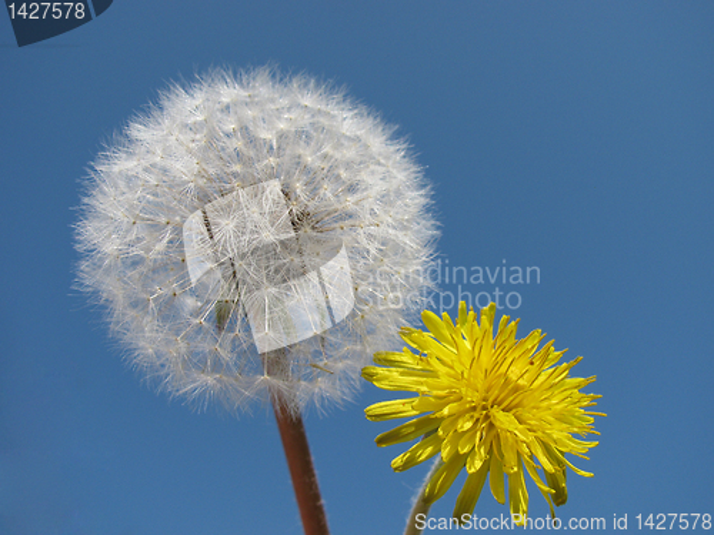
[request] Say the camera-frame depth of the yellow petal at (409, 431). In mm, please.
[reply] 89 millimeters
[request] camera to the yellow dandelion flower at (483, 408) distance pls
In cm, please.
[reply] 9.1 centimeters
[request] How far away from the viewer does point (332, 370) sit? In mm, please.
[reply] 116 millimeters
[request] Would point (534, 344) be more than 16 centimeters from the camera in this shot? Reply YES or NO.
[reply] NO
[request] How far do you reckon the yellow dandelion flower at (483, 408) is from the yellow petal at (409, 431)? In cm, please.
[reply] 1.2 centimeters
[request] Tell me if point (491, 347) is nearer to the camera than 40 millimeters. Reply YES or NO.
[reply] NO
